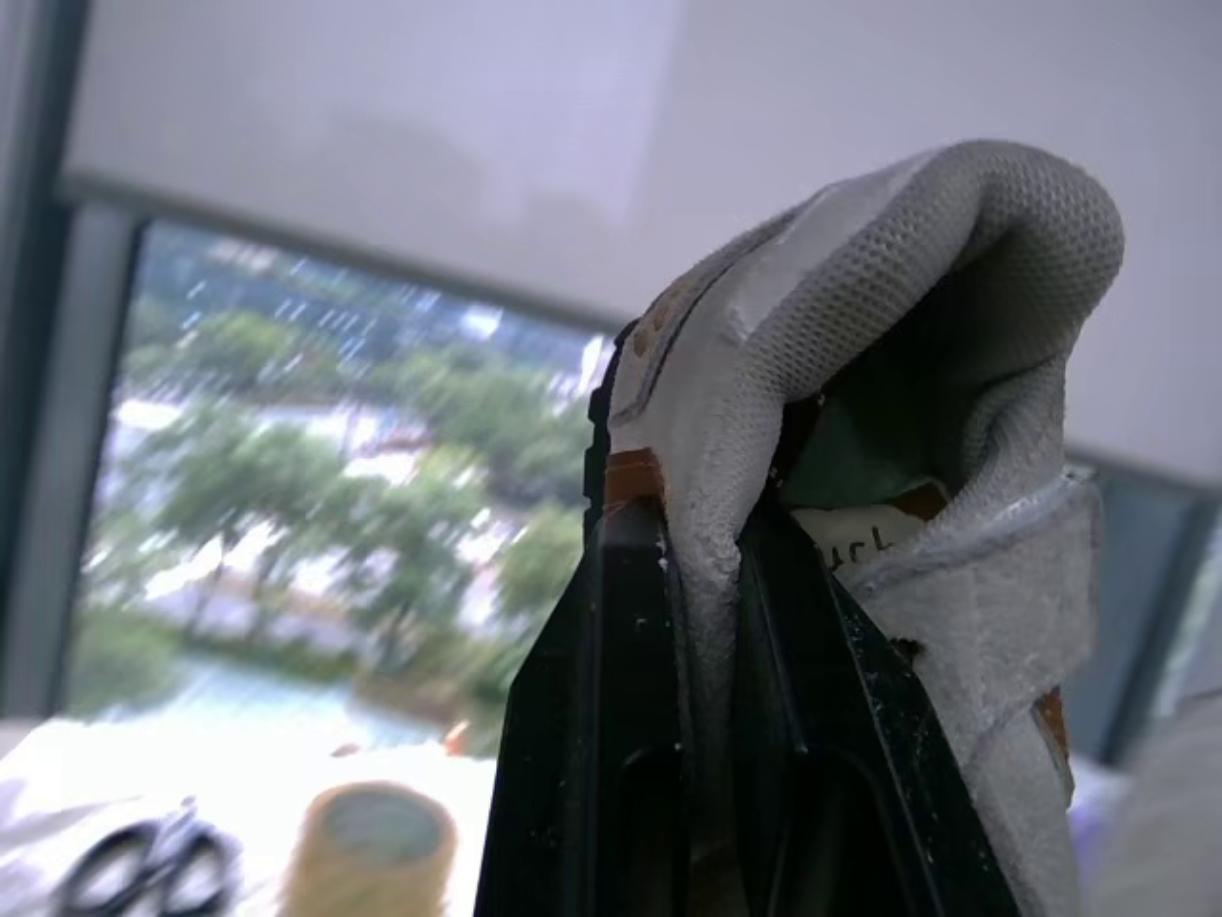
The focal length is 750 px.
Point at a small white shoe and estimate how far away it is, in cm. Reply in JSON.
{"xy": [940, 543], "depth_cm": 8.3}
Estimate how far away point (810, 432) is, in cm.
10.7
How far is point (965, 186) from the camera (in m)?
0.074
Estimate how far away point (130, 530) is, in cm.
72.1
